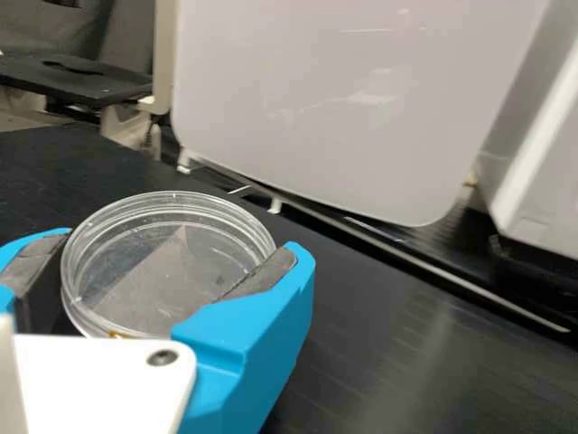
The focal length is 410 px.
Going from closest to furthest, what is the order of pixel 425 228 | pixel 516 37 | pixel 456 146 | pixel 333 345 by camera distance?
pixel 333 345, pixel 516 37, pixel 456 146, pixel 425 228

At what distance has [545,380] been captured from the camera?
206 mm

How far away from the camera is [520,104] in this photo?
1.030ft

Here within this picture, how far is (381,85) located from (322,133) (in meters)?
0.06

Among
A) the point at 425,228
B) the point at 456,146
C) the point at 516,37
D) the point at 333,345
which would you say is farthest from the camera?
the point at 425,228

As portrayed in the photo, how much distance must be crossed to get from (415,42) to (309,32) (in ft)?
0.26

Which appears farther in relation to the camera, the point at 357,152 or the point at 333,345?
the point at 357,152

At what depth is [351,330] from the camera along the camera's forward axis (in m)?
0.21

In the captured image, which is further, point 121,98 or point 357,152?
point 121,98

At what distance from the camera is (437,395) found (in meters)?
0.18

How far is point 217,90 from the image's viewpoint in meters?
0.35

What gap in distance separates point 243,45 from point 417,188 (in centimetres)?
18.5

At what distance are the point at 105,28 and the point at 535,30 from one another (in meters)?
0.60

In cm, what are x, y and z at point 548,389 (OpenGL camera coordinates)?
(12.9, -8.6, -20.1)

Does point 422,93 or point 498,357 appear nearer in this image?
point 498,357

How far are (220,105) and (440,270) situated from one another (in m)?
0.23

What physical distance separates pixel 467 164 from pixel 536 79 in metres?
0.07

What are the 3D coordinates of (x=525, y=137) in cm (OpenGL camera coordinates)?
(16.7, 5.5, -28.8)

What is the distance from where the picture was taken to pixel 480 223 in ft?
1.34

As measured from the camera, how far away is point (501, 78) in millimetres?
291

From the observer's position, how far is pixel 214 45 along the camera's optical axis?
335 millimetres

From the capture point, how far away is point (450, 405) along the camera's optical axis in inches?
7.13

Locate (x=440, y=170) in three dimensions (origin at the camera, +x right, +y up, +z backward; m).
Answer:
(0.123, 0.037, -0.331)
